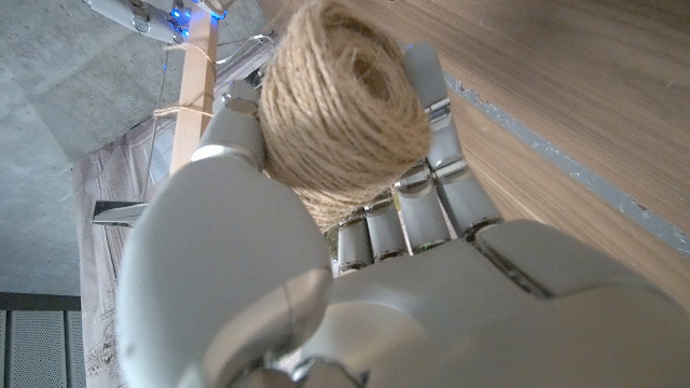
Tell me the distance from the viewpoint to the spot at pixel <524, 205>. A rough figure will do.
33 cm

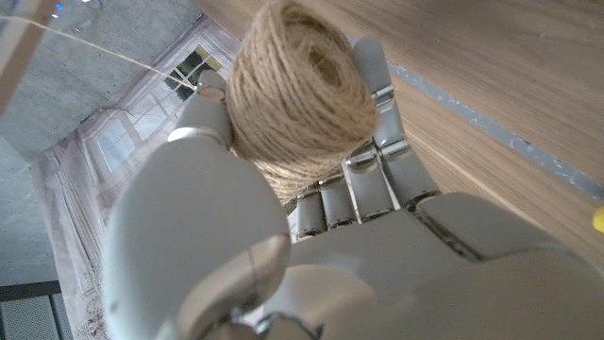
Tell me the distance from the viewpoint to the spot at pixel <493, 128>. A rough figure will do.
24 cm

